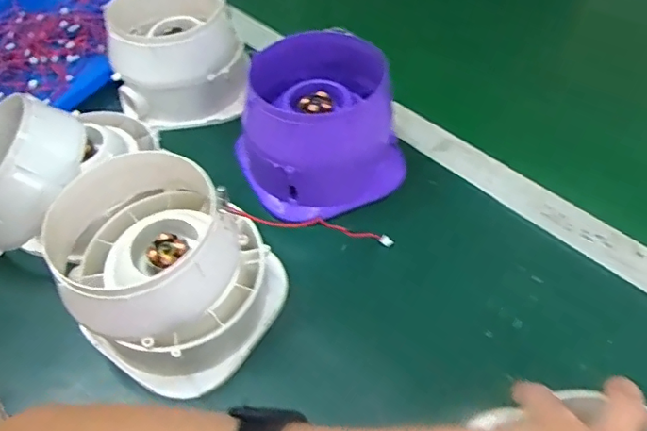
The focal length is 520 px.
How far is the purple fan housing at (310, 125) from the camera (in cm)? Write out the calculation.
Edge pixels: (321, 30), (321, 218)
Physical size ~ 16.2 cm
Apparent size = 218 - 30 = 188 px
Depth = focal length * physical size / apparent size = 520 * 16.2 / 188 = 44.8 cm
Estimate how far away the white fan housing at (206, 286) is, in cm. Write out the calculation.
Edge pixels: (69, 183), (245, 360)
Physical size ~ 17.8 cm
Apparent size = sqrt((245 - 69)**2 + (360 - 183)**2) = 250 px
Depth = focal length * physical size / apparent size = 520 * 17.8 / 250 = 37.0 cm
